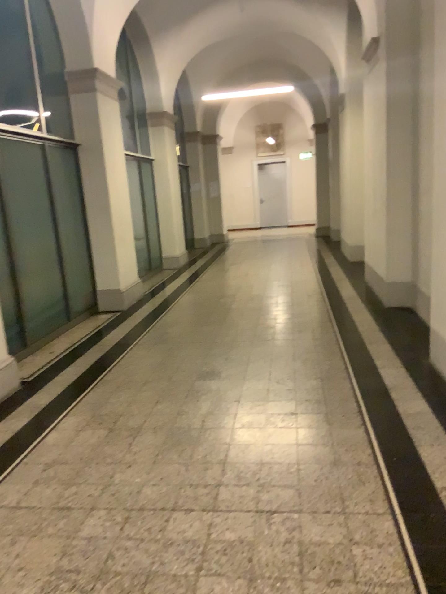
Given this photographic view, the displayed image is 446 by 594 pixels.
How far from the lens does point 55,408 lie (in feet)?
11.7

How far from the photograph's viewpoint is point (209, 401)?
3.51 m

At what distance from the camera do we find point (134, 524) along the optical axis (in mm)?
2254

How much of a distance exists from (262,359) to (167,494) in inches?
77.6

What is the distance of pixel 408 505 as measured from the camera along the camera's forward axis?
2.23m

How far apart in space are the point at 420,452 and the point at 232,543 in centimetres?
117

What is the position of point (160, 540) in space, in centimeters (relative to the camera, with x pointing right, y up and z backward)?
(-27, -109, -213)

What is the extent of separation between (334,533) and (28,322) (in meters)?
3.64

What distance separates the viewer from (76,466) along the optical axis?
2.78m

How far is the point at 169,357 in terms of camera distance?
4523 millimetres

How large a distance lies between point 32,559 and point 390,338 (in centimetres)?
345

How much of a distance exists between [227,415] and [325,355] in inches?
53.3

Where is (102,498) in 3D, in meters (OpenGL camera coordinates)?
(-0.60, -1.05, -2.46)

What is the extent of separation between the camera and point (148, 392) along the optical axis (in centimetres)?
375

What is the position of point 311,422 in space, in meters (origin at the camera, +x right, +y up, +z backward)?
(0.56, -0.83, -3.10)

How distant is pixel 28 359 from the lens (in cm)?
443

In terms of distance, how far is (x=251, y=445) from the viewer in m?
2.86

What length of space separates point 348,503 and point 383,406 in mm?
1095
